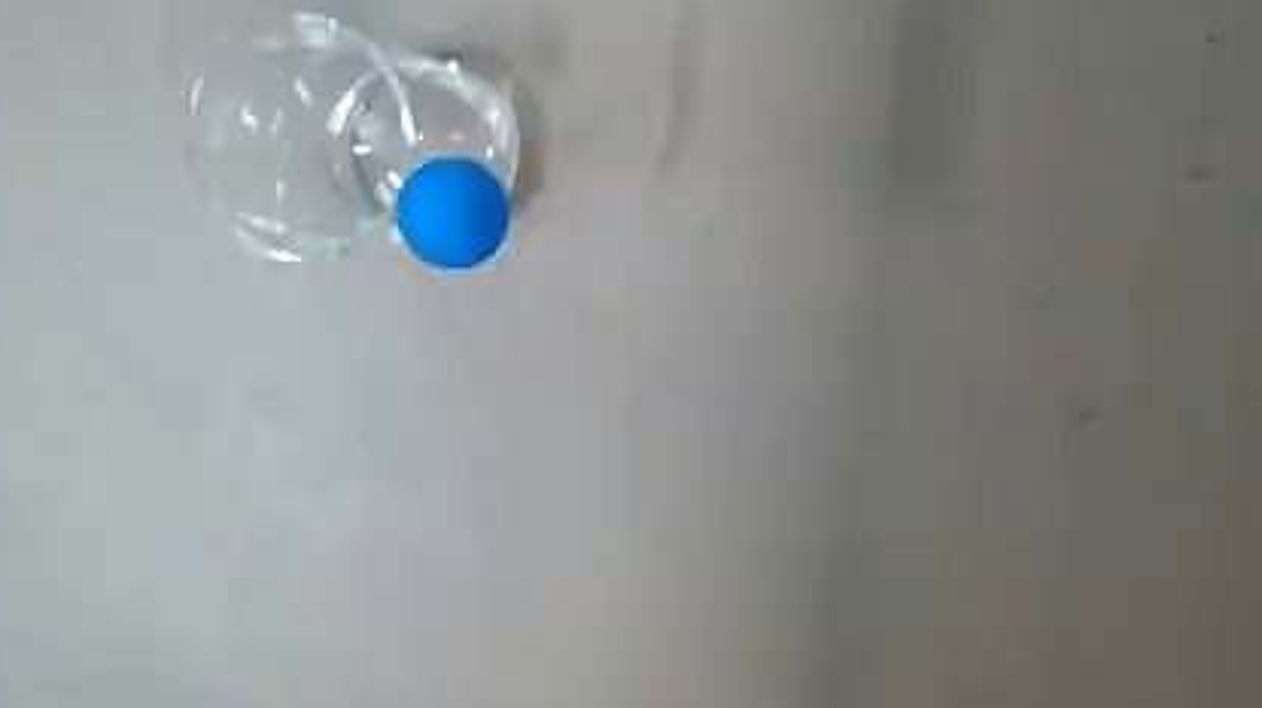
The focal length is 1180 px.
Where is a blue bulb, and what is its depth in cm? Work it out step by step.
Pixel: (472, 211)
Edges: (396, 214), (509, 214)
Apparent span = 509 - 396 = 113 px
Actual span ≈ 4.0 cm
Depth = focal length · actual span / apparent span = 1180 · 4.0 / 113 = 41.8 cm
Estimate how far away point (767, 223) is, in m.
0.548
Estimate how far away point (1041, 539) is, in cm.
56.0
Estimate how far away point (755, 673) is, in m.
0.591
